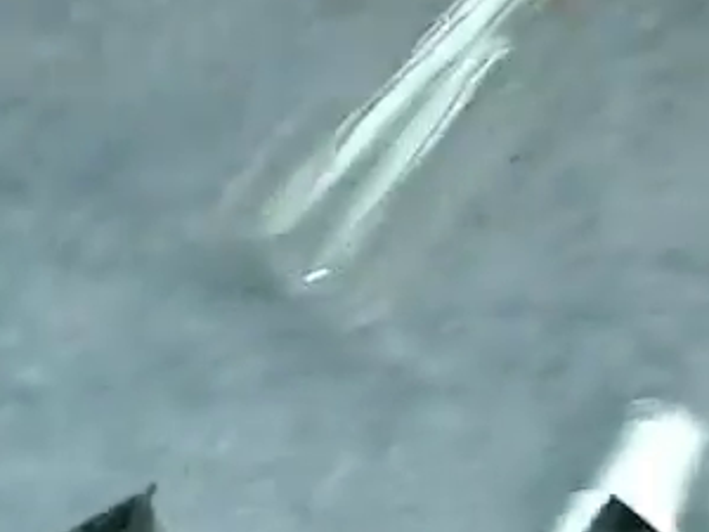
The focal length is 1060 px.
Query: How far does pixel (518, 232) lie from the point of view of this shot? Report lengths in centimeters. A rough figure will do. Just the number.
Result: 25
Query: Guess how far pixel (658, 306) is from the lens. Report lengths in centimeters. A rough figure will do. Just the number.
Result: 25
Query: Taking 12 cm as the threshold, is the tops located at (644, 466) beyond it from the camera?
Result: yes
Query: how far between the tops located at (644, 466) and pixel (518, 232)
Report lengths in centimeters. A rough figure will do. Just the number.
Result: 6
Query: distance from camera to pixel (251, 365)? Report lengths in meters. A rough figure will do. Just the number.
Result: 0.25
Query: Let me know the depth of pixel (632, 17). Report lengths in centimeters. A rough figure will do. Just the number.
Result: 26
